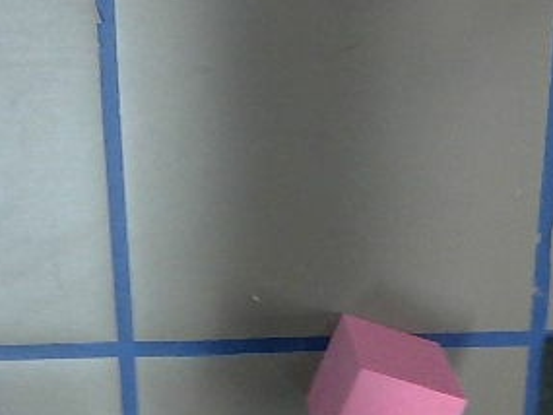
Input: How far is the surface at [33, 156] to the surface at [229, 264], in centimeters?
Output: 12.4 centimeters.
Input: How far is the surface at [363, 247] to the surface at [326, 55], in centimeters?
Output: 11.2 centimeters.
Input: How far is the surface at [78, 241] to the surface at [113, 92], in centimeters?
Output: 8.8 centimeters.
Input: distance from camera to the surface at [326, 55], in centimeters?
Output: 47.5 centimeters.
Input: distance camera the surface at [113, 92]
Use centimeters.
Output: 47.2 centimeters.
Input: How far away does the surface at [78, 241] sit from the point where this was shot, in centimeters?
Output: 50.0 centimeters.
